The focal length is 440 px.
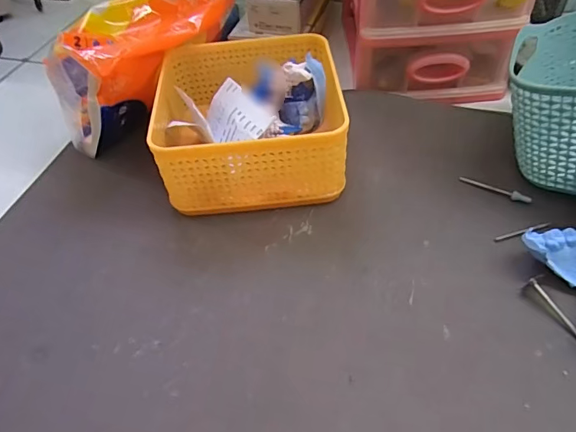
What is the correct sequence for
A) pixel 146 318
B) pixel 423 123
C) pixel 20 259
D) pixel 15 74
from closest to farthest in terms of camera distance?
pixel 146 318 → pixel 20 259 → pixel 423 123 → pixel 15 74

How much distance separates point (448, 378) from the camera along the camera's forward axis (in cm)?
23.5

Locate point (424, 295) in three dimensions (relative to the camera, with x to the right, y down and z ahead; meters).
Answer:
(0.082, 0.048, 0.268)

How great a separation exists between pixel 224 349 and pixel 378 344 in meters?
0.087

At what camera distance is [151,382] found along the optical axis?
0.801 ft

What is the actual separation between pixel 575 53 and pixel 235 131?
10.06 inches

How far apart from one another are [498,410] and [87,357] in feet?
0.739

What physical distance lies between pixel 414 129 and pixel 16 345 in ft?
1.055

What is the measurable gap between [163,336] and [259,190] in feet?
0.372

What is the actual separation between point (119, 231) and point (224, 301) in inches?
4.03

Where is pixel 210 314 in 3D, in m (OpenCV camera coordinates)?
(-0.047, 0.059, 0.268)

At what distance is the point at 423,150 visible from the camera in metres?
0.352

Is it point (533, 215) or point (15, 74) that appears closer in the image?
point (533, 215)

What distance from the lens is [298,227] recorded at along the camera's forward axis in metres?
0.308

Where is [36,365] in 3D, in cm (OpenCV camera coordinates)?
(-14.5, 8.6, 25.4)

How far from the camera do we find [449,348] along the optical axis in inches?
9.70

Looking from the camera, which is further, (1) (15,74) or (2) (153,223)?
(1) (15,74)

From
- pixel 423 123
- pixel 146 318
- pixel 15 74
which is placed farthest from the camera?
pixel 15 74

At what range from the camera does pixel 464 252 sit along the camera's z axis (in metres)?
0.288

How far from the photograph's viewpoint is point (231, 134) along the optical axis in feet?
1.088

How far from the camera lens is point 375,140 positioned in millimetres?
359

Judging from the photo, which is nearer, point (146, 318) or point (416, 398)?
point (416, 398)

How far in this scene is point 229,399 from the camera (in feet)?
0.771
